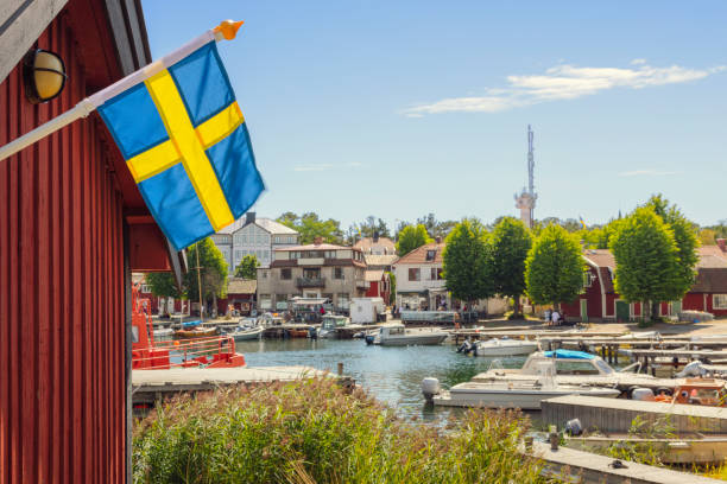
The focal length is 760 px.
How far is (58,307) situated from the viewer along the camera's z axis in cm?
573

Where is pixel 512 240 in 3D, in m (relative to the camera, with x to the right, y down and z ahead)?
(15.43, -0.18, 78.75)

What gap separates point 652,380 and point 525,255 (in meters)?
48.1

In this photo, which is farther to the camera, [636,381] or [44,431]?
[636,381]

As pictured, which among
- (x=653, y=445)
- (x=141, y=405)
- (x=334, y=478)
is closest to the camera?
(x=334, y=478)

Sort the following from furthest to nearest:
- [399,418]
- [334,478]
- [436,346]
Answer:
[436,346]
[399,418]
[334,478]

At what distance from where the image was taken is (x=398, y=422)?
1044cm

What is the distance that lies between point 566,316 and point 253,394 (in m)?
67.6

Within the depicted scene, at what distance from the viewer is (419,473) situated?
8.66 metres

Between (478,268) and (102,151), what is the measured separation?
70.6 m

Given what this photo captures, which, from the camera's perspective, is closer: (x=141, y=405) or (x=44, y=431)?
(x=44, y=431)

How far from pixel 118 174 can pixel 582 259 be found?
66793 mm

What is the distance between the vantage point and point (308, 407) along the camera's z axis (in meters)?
9.91

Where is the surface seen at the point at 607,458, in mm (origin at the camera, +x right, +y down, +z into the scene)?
(3642, 3234, 11352)

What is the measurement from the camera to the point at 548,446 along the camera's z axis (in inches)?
474

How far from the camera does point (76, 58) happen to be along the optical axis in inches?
249

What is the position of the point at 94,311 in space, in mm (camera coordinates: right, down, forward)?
(-2511, 649, 7102)

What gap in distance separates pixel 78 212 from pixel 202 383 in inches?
542

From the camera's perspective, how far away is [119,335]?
29.1 feet

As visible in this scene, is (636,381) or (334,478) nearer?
(334,478)

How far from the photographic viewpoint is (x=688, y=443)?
13.4 m

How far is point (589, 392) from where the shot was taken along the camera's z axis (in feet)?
92.9

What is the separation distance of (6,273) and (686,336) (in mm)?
53386
